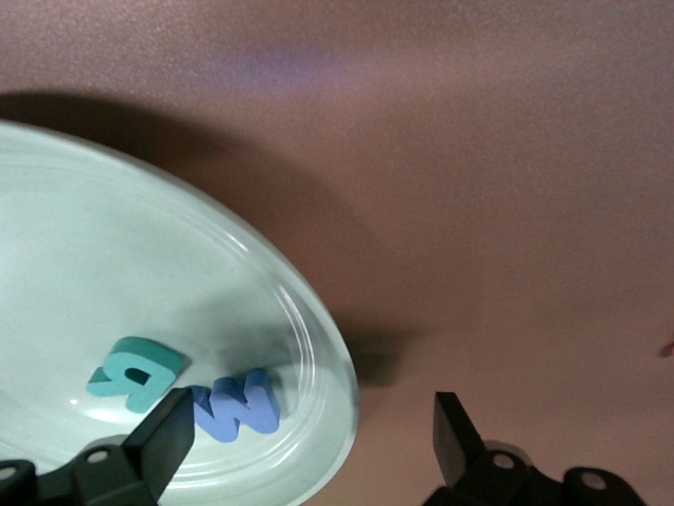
From the viewpoint of this photo, the spot at (452, 266) is 14 centimetres away.
Looking through the camera, the spot at (186, 367) is about 16 centimetres away.
From the look of it, the spot at (383, 381) is 17 centimetres from the camera.
The straight-line distance between the spot at (192, 263) and the spot at (38, 417) is 12 centimetres.
Seen from the camera, the spot at (258, 227) lies at a depth of 13 centimetres.
The estimated depth of the spot at (466, 277) from the camera is 15 centimetres.
The depth of the spot at (38, 417) is 18 centimetres.
